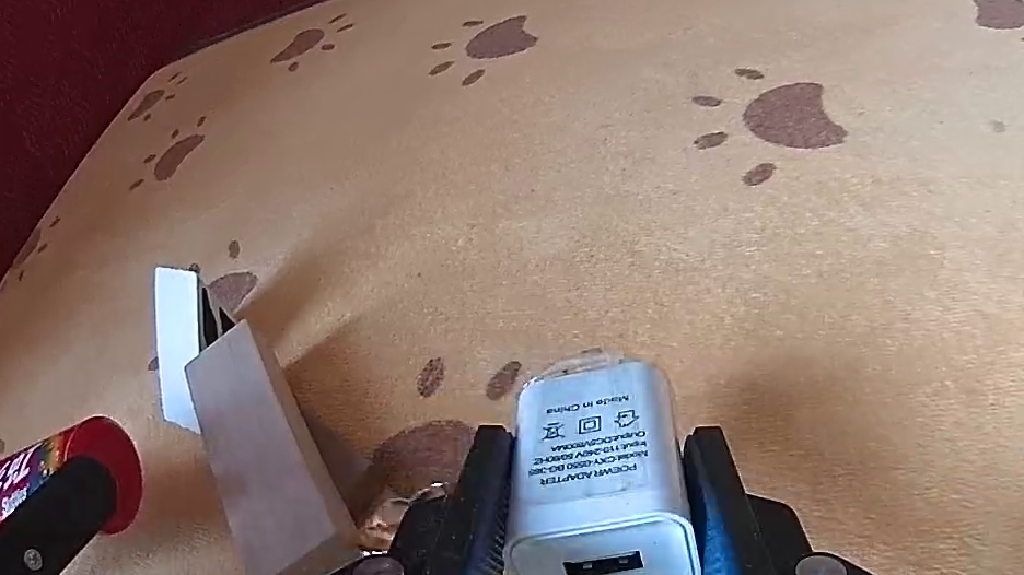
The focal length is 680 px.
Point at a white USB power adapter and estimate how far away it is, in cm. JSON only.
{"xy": [597, 500], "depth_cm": 9.5}
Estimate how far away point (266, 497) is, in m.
0.15
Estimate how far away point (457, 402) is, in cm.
19.4
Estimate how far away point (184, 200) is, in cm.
31.3
